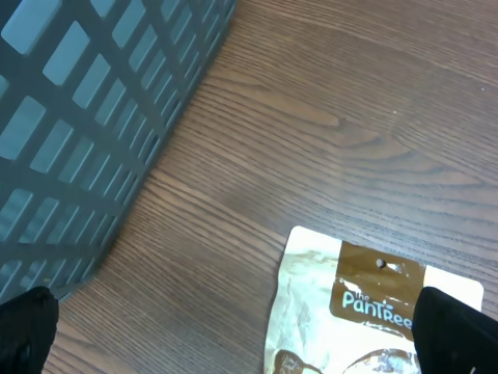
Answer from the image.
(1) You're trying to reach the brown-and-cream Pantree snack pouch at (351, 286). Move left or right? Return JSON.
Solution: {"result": "right"}
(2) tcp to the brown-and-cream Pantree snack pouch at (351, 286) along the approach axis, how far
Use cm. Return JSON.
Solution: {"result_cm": 13.3}
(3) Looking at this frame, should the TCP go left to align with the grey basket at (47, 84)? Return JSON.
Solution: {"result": true}
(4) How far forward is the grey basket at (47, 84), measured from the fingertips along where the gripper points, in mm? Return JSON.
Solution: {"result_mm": 73}
